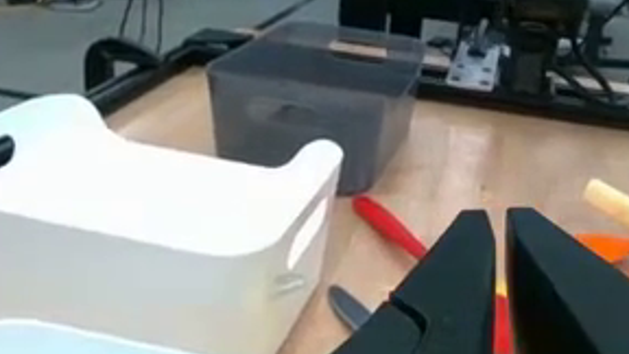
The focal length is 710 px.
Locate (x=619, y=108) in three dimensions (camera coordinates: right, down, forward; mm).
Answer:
(311, -69, 683)

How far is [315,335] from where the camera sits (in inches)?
15.29

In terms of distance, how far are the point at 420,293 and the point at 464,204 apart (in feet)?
1.513

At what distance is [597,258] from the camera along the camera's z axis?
83mm

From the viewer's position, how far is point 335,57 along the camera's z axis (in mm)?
685

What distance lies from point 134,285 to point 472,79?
1.631ft

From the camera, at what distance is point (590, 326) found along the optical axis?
6.7 centimetres

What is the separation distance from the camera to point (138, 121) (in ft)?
2.129

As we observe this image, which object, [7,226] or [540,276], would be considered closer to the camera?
[540,276]

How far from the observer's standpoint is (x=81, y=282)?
348 mm

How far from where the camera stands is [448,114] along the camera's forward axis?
2.313ft

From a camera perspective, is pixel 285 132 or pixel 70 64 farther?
pixel 70 64

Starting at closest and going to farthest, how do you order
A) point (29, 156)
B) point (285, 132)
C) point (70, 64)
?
point (29, 156), point (285, 132), point (70, 64)

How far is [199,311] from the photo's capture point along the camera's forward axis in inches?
13.39

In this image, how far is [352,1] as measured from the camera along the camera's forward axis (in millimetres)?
1105

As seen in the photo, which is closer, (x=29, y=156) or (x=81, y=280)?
(x=81, y=280)

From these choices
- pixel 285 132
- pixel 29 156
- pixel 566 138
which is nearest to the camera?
pixel 29 156

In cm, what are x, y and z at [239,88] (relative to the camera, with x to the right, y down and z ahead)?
(-5.2, -6.4, 51.5)

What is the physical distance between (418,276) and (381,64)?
0.598 m

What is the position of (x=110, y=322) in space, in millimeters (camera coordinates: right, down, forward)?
(-93, 67, 356)

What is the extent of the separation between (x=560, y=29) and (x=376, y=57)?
0.196m

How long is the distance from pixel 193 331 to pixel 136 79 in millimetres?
406

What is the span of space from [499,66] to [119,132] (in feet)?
1.287
